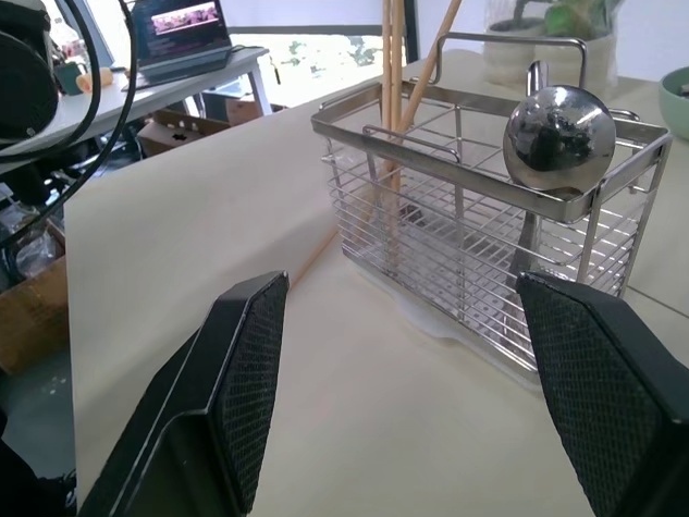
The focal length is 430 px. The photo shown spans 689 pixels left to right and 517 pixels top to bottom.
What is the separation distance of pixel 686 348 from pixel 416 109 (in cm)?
23.1

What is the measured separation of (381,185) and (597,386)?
227 millimetres

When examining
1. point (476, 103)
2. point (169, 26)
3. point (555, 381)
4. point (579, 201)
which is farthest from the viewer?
point (169, 26)

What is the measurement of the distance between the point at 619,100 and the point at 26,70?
0.641m

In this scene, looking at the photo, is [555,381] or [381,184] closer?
[555,381]

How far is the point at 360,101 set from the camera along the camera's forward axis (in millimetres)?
321

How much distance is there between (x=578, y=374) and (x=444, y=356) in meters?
0.227

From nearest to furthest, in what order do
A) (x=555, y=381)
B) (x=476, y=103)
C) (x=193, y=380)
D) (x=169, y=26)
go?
(x=193, y=380)
(x=555, y=381)
(x=476, y=103)
(x=169, y=26)

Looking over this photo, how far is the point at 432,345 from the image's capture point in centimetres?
30.5

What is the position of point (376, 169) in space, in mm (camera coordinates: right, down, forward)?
(22, -62, 300)

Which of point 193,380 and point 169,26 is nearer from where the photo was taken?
point 193,380

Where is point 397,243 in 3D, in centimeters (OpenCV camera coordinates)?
(4.0, -1.2, 32.7)

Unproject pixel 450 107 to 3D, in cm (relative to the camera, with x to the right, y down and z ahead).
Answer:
(7.4, -10.6, 30.1)

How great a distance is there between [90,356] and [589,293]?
390 millimetres

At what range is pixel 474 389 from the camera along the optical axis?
0.271 metres

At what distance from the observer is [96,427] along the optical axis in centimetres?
30.0

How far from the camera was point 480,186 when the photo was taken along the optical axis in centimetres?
20.0

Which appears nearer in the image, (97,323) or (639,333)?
(639,333)

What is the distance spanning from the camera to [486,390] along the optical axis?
0.883 feet

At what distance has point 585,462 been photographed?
0.073m

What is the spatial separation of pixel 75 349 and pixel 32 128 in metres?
0.214

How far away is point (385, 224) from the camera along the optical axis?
31.0 centimetres

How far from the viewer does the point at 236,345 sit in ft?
0.218
